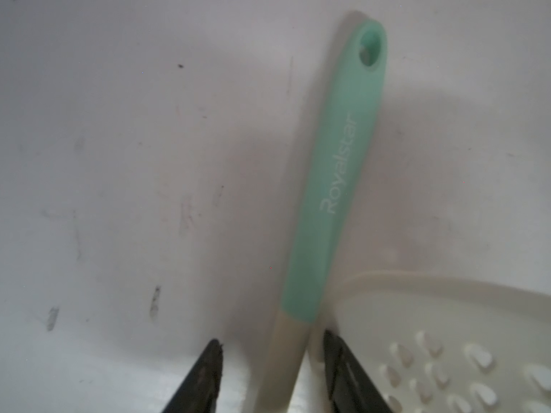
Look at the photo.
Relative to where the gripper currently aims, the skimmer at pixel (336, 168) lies 0.9 inches to the right and 2.4 inches up.
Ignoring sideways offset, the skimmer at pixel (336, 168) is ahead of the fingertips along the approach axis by 0.8 inches.
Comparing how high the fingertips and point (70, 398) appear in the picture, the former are higher.
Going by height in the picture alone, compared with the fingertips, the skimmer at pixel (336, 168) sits higher.
